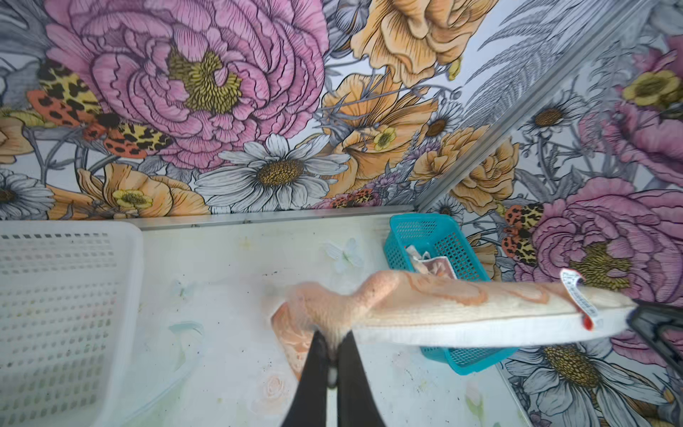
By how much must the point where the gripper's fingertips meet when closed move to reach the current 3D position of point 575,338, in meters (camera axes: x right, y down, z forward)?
(0.146, 0.023, 0.049)

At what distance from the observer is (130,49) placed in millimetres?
293

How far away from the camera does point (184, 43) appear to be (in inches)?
12.06

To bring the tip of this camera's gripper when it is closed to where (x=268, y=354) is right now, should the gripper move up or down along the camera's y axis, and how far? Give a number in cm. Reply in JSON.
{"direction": "down", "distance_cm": 20.9}

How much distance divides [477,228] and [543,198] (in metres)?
0.184

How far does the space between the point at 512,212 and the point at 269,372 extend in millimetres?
702

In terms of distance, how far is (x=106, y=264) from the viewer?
408 millimetres

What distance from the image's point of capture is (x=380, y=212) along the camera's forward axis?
814 millimetres

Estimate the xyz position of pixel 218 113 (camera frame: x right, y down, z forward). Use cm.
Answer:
(-18.6, -14.0, 39.1)

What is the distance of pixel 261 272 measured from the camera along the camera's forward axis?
1.738 feet

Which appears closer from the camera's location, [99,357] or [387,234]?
[99,357]

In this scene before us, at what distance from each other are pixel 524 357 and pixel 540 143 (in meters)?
0.530

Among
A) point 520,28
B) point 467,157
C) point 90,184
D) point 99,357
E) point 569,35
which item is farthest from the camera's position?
point 467,157

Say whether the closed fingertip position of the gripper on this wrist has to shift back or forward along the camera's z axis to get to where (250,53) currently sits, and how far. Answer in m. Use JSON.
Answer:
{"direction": "forward", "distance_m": 0.245}

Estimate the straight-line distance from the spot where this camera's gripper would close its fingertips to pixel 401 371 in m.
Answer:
0.543

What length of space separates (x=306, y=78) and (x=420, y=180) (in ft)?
1.739

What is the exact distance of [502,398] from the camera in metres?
0.590

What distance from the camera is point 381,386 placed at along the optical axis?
0.496 metres

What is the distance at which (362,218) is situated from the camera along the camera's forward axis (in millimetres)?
744

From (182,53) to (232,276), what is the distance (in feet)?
1.228

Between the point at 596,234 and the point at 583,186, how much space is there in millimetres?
101

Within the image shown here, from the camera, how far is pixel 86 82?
305 millimetres

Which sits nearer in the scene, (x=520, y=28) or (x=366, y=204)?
(x=520, y=28)

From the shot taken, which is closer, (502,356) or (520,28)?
(520,28)

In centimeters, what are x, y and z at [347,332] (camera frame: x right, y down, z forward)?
(0.5, 4.4, 8.8)

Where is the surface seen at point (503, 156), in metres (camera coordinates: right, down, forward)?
(0.480, -0.130, 0.673)

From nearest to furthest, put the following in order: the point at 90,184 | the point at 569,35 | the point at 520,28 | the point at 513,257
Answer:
the point at 90,184 → the point at 520,28 → the point at 569,35 → the point at 513,257
